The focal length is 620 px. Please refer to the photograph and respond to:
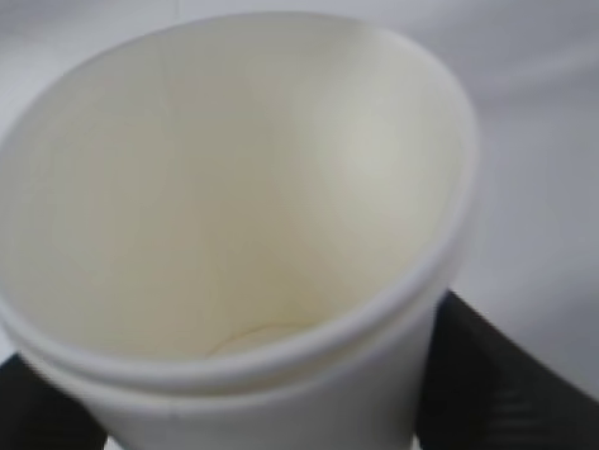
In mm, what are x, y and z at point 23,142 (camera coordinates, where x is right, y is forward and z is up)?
(-41, 90, 12)

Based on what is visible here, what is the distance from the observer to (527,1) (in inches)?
10.82

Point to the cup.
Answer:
[228, 205]

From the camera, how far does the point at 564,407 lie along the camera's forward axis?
3.18 inches

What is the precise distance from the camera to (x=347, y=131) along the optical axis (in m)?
0.108

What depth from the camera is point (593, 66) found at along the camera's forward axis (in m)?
0.245

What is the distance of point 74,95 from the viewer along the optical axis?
96 mm

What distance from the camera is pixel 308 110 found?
0.110 m

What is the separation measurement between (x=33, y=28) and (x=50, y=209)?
14.27 inches

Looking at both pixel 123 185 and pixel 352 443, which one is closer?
pixel 352 443

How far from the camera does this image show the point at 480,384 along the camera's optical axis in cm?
9.1

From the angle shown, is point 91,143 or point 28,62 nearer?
point 91,143

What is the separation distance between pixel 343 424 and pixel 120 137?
2.33 inches

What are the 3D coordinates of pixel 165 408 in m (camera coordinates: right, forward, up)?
(-0.015, 0.068, -0.020)

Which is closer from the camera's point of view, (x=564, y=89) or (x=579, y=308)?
(x=579, y=308)

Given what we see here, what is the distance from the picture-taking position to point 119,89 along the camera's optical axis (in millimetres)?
102

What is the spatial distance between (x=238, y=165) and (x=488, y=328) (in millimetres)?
54

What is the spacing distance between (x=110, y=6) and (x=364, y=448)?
0.367 metres
